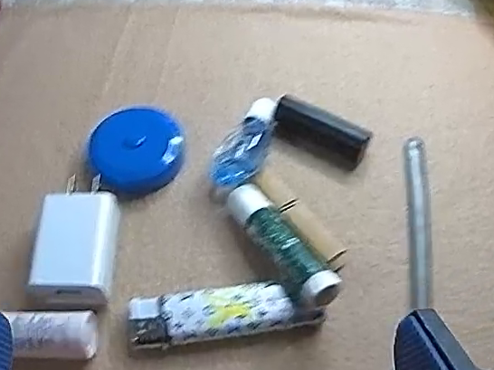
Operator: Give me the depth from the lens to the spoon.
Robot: 25.4 centimetres
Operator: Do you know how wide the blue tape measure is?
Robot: 5.1 centimetres
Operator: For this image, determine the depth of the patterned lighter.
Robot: 22.7 centimetres
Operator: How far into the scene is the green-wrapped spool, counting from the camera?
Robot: 23.7 centimetres
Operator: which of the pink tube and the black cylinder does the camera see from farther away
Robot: the black cylinder
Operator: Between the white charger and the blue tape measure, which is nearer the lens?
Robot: the white charger
